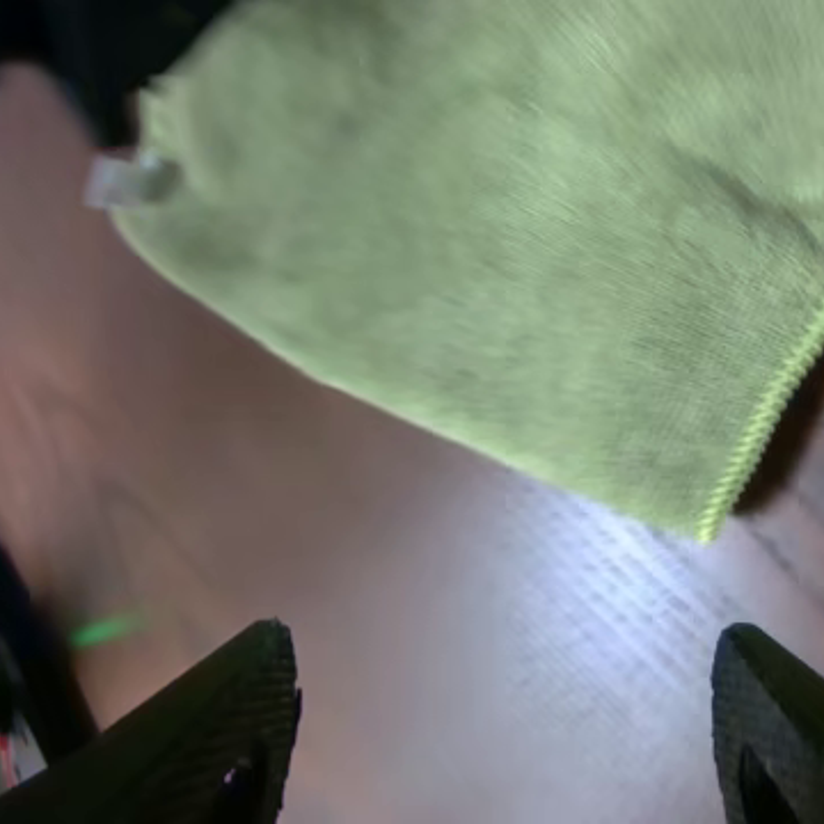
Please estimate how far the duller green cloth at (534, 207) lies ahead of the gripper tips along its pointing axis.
Around 0.132 metres forward.
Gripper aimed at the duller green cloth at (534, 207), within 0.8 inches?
no
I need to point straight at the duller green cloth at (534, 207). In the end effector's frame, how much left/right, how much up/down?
It's 0.009 metres right and 0.038 metres up.
